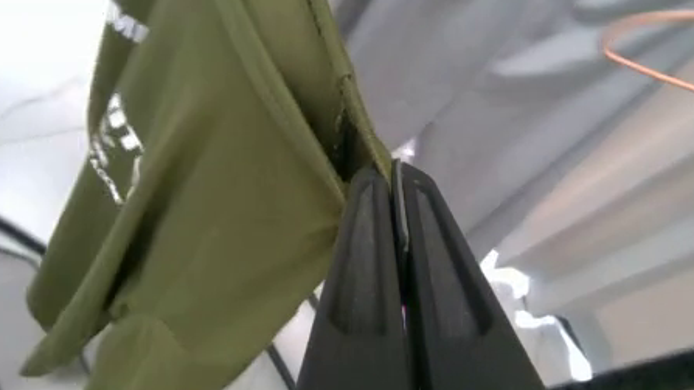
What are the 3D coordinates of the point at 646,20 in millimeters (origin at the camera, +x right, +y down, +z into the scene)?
(319, -185, 529)

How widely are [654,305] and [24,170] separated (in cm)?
145.9

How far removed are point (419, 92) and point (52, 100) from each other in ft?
2.855

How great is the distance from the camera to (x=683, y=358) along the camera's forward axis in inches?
20.12

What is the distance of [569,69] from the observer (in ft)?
1.927

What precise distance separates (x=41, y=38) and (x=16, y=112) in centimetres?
21.8

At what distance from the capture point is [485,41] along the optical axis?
562mm

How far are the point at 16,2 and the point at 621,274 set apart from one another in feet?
5.158

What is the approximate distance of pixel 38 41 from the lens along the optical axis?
113.7 cm

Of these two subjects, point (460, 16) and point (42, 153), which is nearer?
point (460, 16)

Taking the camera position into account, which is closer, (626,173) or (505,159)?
(505,159)

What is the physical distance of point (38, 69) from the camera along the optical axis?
1103mm

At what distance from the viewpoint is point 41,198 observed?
0.974 meters

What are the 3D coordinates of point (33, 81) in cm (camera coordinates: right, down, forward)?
(-68.6, -24.8, 108.3)

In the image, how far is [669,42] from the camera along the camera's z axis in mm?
537

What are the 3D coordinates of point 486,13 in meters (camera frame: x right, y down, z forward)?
(0.148, -0.193, 0.530)

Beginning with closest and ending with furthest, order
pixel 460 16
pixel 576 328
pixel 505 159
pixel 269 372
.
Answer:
1. pixel 460 16
2. pixel 505 159
3. pixel 269 372
4. pixel 576 328

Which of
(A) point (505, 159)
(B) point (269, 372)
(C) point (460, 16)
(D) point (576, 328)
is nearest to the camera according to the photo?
(C) point (460, 16)

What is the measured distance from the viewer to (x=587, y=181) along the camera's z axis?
1233mm

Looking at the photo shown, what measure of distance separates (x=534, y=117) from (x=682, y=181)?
2.143 ft

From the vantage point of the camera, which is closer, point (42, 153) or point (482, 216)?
point (482, 216)

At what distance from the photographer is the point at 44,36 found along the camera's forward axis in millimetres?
1148

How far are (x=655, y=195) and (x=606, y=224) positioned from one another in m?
0.138
